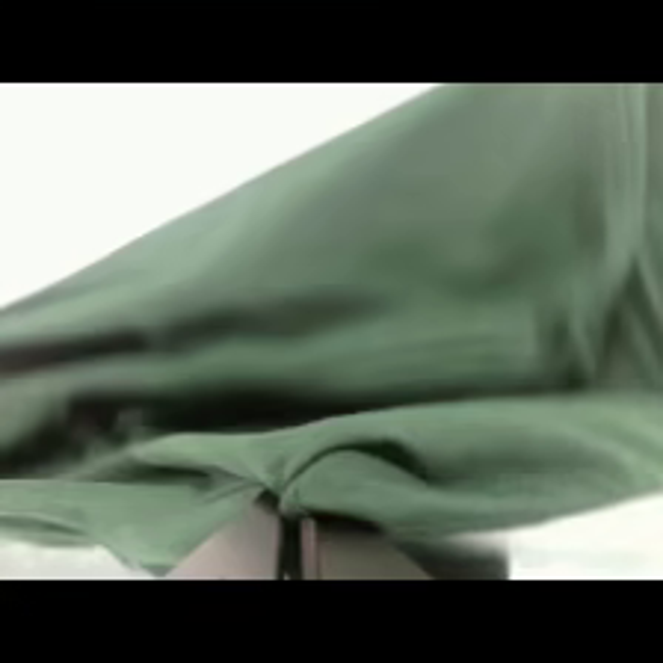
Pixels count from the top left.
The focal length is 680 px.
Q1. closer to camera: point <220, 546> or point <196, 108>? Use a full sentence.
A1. Of point <220, 546> and point <196, 108>, the shallower in depth is point <220, 546>.

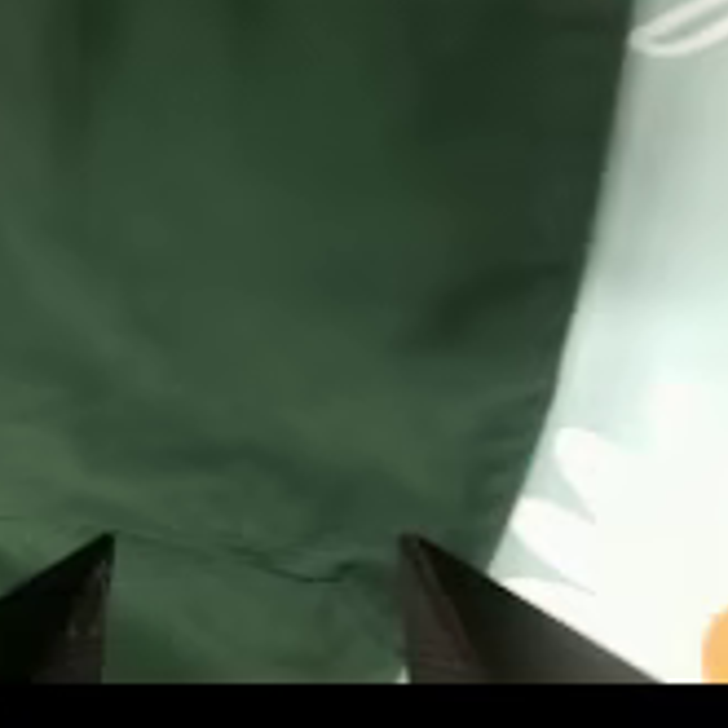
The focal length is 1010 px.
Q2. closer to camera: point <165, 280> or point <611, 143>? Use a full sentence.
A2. Of point <165, 280> and point <611, 143>, the shallower in depth is point <611, 143>.

